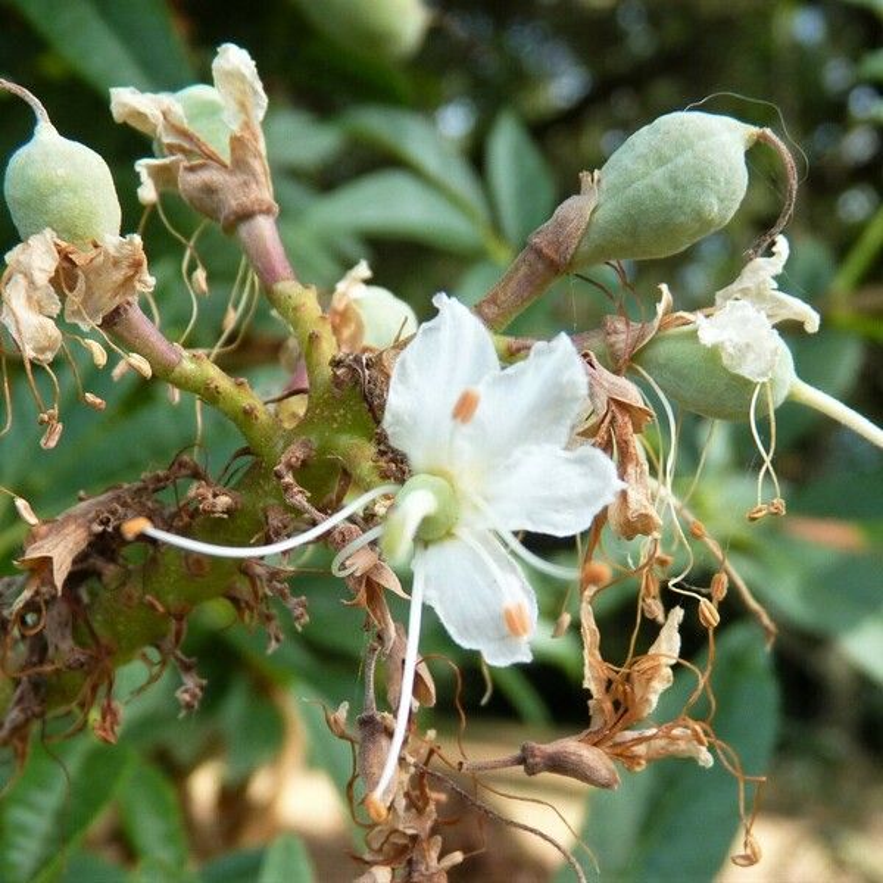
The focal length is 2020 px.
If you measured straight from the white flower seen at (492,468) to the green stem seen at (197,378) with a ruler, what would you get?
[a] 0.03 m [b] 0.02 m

[b] 0.02 m

